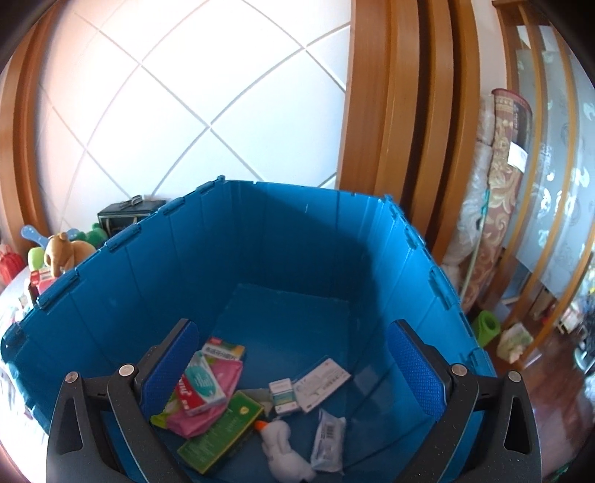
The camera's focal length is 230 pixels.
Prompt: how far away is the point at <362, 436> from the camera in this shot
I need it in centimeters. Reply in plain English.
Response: The point at <362, 436> appears at a camera distance of 25 cm.

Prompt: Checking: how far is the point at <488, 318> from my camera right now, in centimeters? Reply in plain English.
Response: From where the picture was taken, the point at <488, 318> is about 83 cm away.

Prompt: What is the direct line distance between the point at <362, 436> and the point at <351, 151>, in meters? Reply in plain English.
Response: The actual distance between the point at <362, 436> and the point at <351, 151> is close to 0.69 m.

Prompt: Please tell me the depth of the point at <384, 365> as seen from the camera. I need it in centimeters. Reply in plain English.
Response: The point at <384, 365> lies at roughly 28 cm from the camera.

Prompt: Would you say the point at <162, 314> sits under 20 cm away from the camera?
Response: no

